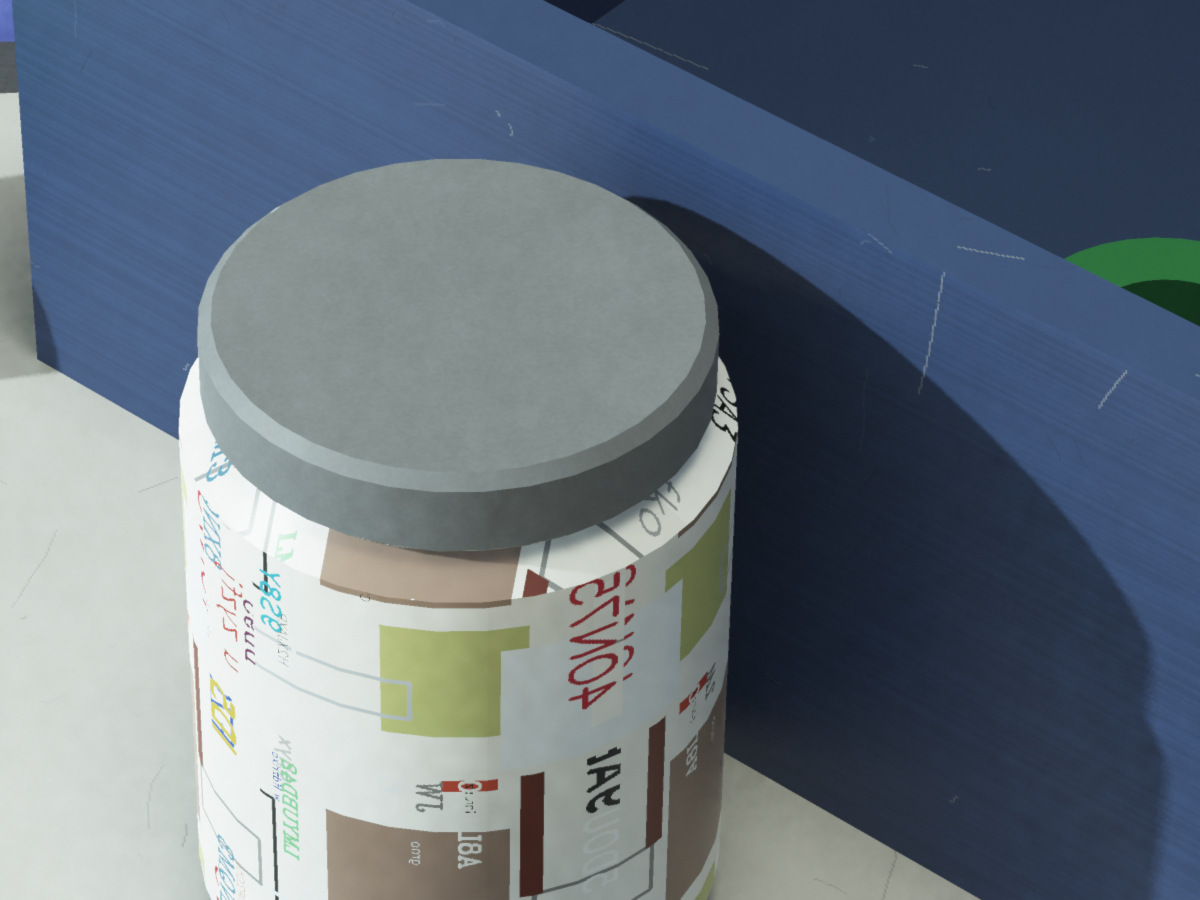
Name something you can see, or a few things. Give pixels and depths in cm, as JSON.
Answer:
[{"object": "jar", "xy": [458, 545], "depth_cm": 74.1}]

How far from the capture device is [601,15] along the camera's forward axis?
1006 millimetres

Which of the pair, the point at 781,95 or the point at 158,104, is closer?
the point at 158,104

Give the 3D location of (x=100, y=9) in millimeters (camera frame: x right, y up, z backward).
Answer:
(-83, 73, -864)

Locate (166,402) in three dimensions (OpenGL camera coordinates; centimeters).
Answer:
(-7.6, 0.8, -91.1)

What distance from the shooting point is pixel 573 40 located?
0.803 metres

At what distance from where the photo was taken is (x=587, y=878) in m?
0.788

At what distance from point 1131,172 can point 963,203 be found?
3.3 centimetres

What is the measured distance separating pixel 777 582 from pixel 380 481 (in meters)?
0.108

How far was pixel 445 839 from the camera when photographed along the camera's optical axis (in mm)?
775

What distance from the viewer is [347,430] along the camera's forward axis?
0.741 metres

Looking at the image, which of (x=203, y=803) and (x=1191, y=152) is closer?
(x=203, y=803)

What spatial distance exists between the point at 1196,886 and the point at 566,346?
0.433 ft

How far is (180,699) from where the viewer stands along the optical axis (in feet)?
2.837

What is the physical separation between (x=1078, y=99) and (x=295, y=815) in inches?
10.83

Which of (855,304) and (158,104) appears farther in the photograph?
(158,104)

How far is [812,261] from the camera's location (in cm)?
78.0

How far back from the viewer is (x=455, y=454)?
738 mm
